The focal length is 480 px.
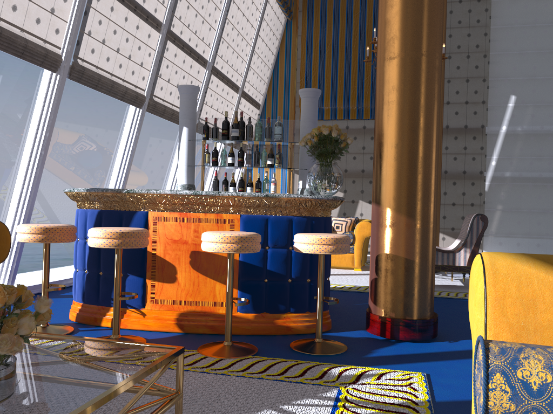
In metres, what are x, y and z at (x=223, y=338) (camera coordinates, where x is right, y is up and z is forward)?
(-0.46, -0.92, 3.48)

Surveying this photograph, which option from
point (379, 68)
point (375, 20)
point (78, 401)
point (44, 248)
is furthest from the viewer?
point (375, 20)

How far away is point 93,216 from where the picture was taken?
373 centimetres

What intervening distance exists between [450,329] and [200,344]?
2.06 m

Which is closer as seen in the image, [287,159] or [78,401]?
[78,401]

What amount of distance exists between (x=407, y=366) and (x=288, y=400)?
0.97 m

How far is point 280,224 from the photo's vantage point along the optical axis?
361cm

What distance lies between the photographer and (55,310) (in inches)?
165

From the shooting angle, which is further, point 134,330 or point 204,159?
point 204,159

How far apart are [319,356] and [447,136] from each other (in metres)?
7.47

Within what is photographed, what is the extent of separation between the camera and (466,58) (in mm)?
9444

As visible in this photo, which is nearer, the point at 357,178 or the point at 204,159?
the point at 204,159

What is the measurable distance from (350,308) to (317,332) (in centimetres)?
152

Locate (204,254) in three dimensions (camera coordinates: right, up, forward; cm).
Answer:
(-61, -32, 359)

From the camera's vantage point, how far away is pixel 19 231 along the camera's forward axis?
10.9 ft

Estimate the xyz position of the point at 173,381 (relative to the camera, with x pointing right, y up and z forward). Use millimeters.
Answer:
(-605, -902, 2548)

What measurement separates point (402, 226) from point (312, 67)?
716cm

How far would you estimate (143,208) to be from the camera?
363 centimetres

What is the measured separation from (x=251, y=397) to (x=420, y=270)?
172cm

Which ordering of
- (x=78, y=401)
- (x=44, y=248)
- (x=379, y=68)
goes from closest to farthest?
1. (x=78, y=401)
2. (x=44, y=248)
3. (x=379, y=68)

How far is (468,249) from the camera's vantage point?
6047 mm

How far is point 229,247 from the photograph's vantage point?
117 inches

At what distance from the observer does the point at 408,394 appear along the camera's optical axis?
97.0 inches
